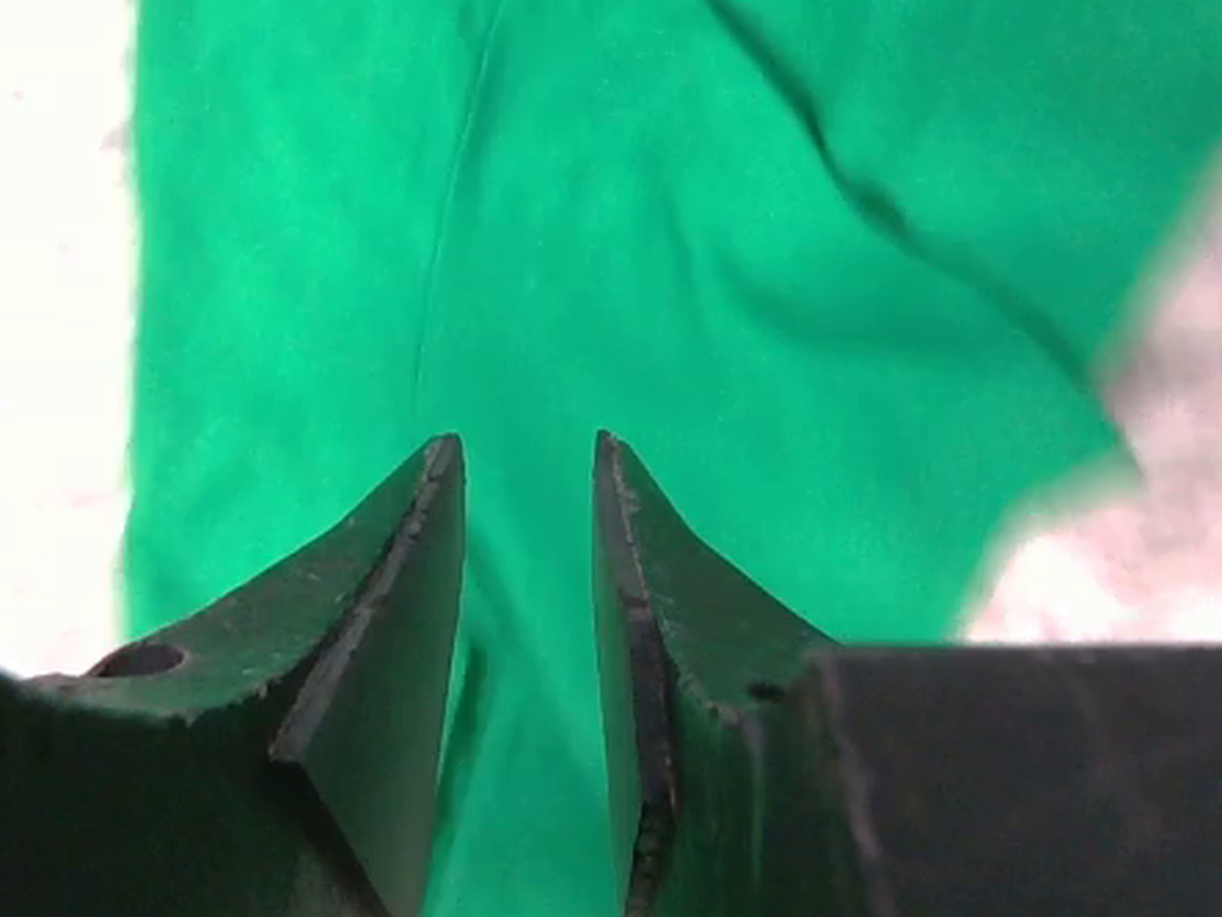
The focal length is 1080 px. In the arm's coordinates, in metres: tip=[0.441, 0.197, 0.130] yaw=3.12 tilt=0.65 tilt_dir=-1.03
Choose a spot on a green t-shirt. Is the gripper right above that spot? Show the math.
Green t-shirt: pixel (772, 152)
Going straight down, the gripper lands at: (734, 255)
Error right in the image ≈ 0.007 m
Error up in the image ≈ 0.025 m
Image right, in the arm's axes = (cos(yaw), sin(yaw)) = (cos(3.12), sin(3.12)) = (-1.000, 0.022)
Image up, in the arm's axes = (-sin(yaw), cos(yaw)) = (-0.022, -1.000)
Move = error right × image right + error up × image up = 0.007 × (-1.000, 0.022) + 0.025 × (-0.022, -1.000) = (-0.008, -0.025) m
New position = tip + move = (0.441, 0.197) + (-0.008, -0.025) = (0.433, 0.172) m
Distance to move = √((-0.008)² + (-0.025)²) = 0.026 m
Lined up (within 0.02 m)? 0.026 ≥ 0.02, so no
